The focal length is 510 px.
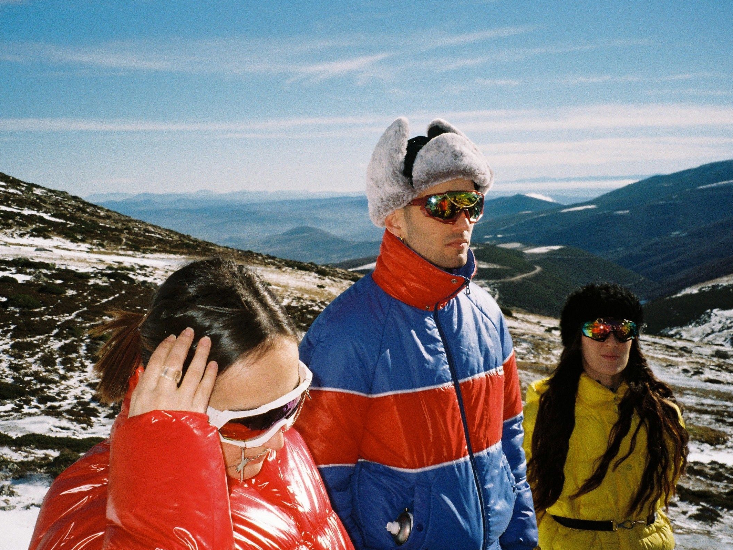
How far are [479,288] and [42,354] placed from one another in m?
18.0

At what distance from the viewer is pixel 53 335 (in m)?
19.1

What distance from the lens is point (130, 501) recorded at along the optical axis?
4.15 feet

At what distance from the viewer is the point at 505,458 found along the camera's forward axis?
3328 mm

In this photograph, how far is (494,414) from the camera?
3110 millimetres

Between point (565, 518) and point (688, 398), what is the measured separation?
28062 millimetres

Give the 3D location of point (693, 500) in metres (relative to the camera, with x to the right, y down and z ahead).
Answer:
(8.68, 5.98, 14.17)

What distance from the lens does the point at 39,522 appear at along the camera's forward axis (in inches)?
58.4

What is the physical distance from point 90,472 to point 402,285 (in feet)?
6.03

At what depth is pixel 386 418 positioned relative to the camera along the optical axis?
2.81 meters

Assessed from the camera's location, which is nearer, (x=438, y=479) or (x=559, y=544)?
(x=438, y=479)

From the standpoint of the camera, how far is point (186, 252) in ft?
156

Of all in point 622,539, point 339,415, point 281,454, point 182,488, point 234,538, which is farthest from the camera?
point 622,539

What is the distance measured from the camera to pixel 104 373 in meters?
1.82

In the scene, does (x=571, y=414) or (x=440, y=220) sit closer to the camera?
(x=440, y=220)

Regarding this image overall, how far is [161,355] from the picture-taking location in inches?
54.9

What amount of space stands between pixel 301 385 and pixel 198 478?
23.2 inches

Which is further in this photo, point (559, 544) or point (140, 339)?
point (559, 544)

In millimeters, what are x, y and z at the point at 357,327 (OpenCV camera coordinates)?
(-54, 286, 2810)

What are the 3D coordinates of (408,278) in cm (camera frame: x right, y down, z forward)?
(24, 2, 294)

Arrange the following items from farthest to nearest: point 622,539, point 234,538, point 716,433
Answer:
point 716,433, point 622,539, point 234,538

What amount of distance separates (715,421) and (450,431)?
2585 centimetres

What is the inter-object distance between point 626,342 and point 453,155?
2.18 metres
